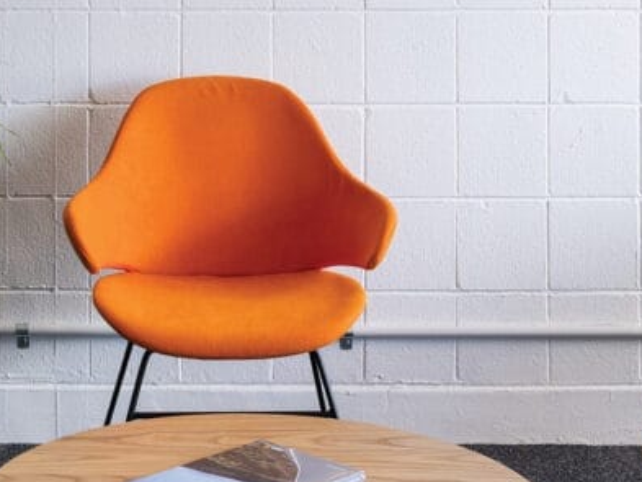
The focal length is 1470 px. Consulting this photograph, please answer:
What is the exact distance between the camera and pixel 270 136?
3.45 m

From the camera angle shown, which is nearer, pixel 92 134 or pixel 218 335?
pixel 218 335

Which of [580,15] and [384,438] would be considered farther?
[580,15]

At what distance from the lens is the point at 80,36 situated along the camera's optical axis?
3.61 m

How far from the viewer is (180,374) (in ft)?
12.3

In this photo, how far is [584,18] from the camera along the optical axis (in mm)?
3771

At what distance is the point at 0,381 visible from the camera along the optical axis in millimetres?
3704

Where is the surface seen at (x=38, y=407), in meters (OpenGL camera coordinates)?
(-0.72, -0.43, -3.71)

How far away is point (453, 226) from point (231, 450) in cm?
174

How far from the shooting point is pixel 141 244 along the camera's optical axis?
334 centimetres

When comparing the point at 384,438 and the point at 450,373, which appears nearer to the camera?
the point at 384,438

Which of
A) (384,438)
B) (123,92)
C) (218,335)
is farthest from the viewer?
(123,92)

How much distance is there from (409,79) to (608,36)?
500 mm

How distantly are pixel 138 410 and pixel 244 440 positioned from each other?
5.01 ft

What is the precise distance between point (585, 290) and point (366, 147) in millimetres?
668

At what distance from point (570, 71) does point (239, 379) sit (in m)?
1.13

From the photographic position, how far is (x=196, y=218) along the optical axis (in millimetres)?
3407

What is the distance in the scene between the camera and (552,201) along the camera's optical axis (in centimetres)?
382

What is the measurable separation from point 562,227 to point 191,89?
1035 millimetres

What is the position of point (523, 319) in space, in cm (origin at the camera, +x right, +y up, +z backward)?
(51, -20, -385)

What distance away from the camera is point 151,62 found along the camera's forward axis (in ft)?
12.0

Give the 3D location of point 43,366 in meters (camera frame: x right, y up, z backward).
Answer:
(-0.71, -0.32, -3.72)

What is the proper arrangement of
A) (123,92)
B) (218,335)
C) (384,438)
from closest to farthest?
1. (384,438)
2. (218,335)
3. (123,92)
